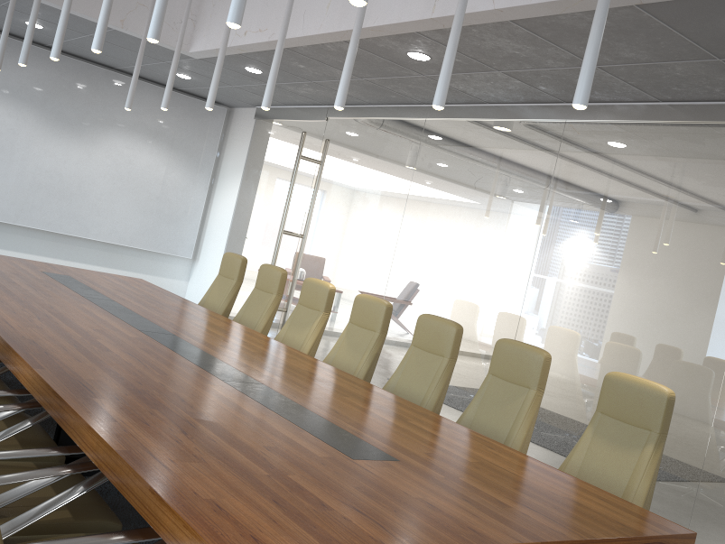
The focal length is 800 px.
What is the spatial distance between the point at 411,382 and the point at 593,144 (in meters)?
2.92

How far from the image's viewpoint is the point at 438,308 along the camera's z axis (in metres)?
8.31

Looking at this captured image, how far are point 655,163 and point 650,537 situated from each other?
160 inches

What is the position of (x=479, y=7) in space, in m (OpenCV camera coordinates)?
(0.79, -1.78, 5.33)

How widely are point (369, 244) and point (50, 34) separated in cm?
493

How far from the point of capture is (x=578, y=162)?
720 centimetres

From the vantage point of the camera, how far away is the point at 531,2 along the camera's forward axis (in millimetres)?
4966

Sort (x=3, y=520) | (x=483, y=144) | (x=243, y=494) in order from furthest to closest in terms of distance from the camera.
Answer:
(x=483, y=144)
(x=3, y=520)
(x=243, y=494)

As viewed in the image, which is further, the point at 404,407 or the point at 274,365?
the point at 274,365

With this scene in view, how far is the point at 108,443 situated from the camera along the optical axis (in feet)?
9.17

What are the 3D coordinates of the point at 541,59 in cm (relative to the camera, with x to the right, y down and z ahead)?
(139, -165, 617)

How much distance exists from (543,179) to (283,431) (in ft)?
15.5

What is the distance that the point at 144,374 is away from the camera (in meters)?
4.00

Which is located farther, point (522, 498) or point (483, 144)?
point (483, 144)

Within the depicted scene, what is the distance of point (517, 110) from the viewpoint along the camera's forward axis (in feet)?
25.8

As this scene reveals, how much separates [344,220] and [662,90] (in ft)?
14.9

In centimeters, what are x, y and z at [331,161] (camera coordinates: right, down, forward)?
(-40, -143, 1032)

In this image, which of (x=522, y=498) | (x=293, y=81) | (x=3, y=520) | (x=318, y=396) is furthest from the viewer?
(x=293, y=81)

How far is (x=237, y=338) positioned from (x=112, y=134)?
6.87m

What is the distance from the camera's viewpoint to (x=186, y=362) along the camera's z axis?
15.0 ft

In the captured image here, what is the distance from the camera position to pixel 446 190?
335 inches

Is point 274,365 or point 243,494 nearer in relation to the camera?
point 243,494

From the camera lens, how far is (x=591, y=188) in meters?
7.04
